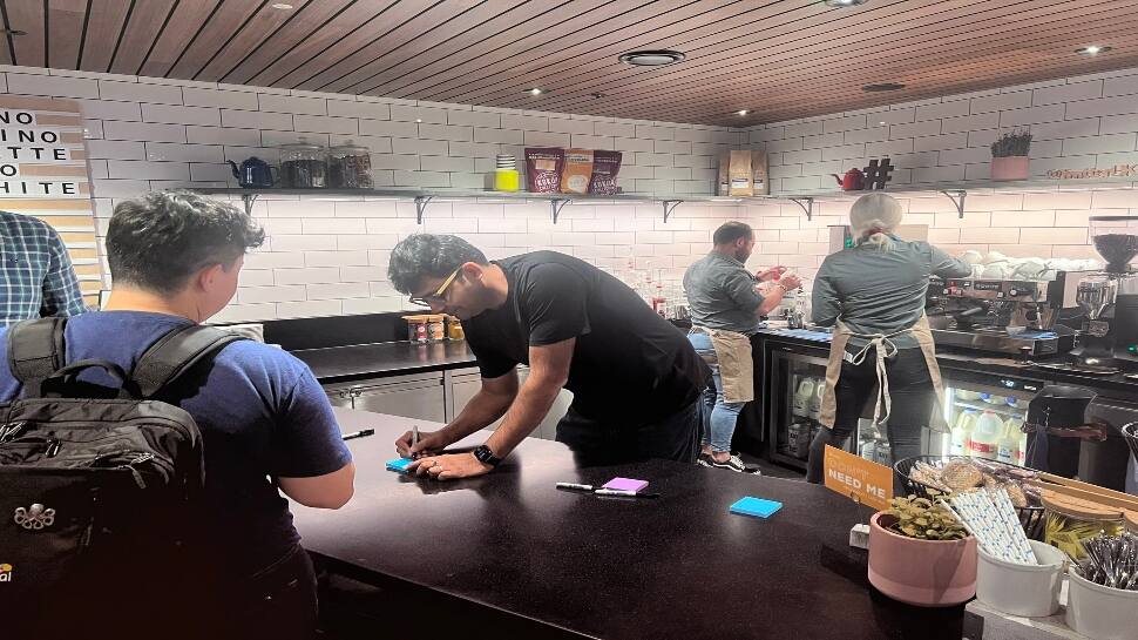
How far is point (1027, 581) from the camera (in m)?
1.14
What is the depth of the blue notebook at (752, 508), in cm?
172.9
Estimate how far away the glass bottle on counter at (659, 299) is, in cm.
562.5
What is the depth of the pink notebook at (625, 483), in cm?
189.1
